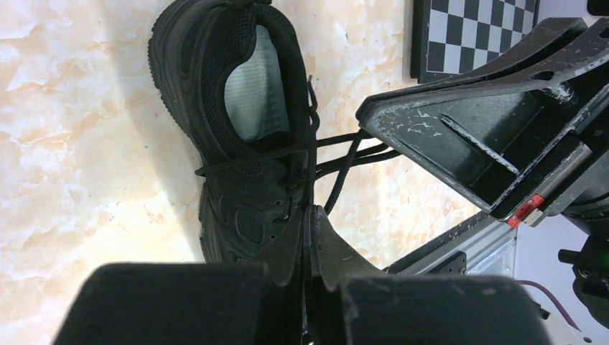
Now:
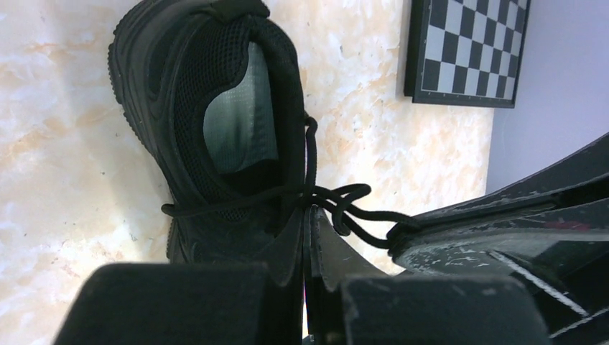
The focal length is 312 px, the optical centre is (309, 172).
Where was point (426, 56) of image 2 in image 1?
[430, 39]
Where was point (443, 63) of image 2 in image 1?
[448, 45]
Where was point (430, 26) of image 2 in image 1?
[432, 11]
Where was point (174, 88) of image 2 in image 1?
[201, 65]
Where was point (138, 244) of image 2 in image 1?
[175, 208]
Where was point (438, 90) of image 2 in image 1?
[444, 71]
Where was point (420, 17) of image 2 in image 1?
[422, 2]
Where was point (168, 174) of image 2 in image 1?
[198, 139]
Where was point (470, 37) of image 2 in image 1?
[476, 19]
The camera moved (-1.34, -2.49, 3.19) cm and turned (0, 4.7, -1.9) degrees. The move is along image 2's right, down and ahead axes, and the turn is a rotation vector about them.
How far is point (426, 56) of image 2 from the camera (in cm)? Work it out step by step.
In image 1: (430, 39)
Lens distortion: small
Corrected for the turn = (430, 39) rotated by (0, -4.7, 1.9) degrees = (406, 46)
Parallax in x = 406 − 426 = -20 px
Pixels from centre = 406 − 309 = 97 px
Depth = (focal length × move right − pixels from centre × move ahead) / parallax = (312 × (-1.34) − 97 × 3.19) / (-20) = (-418.08 − 309.43) / (-20) = -727.51 / (-20) = 36.4 cm
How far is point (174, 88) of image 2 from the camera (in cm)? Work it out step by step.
In image 1: (201, 65)
Lens distortion: small
Corrected for the turn = (201, 65) rotated by (0, -4.7, 1.9) degrees = (175, 57)
Parallax in y = 57 − 88 = -31 px
Pixels from centre = 57 − 172 = -115 px
Depth = (focal length × move down − pixels from centre × move ahead) / parallax = (312 × (-2.49) − (-115) × 3.19) / (-31) = (-776.88 − (-366.85)) / (-31) = -410.03 / (-31) = 13.2 cm
